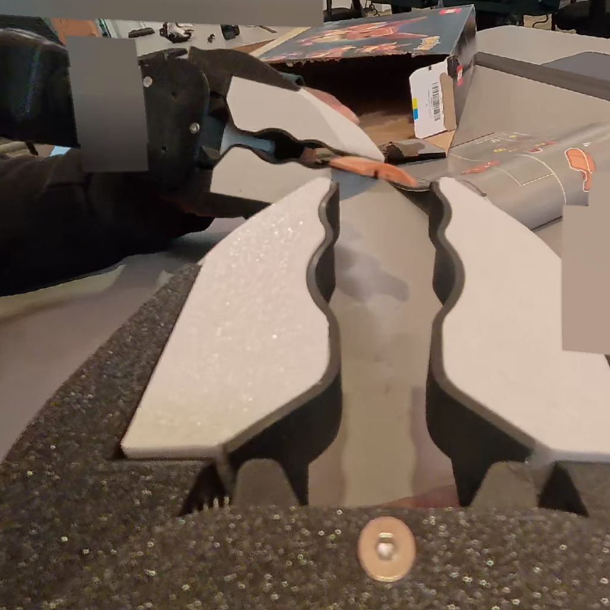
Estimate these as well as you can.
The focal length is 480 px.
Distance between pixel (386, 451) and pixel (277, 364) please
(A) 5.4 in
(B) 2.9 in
(A) 5.4 in
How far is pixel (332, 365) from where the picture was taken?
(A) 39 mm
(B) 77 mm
(B) 77 mm
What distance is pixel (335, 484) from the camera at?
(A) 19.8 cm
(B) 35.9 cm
(A) 19.8 cm
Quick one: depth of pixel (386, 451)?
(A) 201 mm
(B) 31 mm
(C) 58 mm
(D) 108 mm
(A) 201 mm
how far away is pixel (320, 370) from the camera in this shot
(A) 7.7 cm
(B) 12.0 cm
(A) 7.7 cm
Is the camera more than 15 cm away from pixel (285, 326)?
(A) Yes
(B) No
(B) No
